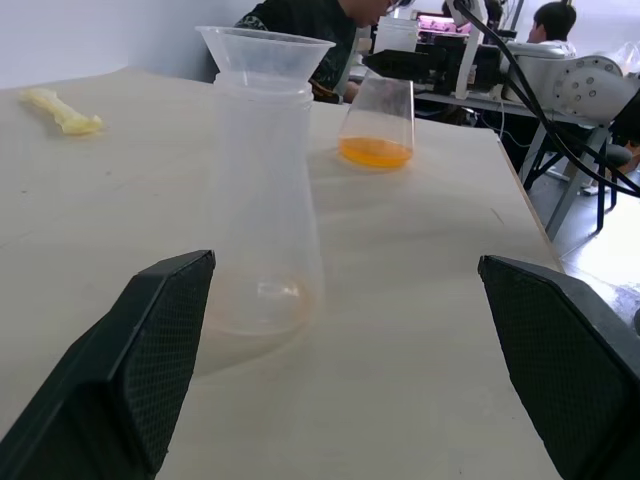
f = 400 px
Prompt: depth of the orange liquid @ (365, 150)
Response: 45.4 centimetres

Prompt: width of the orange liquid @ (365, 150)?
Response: 3.1 centimetres

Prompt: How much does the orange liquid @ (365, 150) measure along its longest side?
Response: 8.3 centimetres

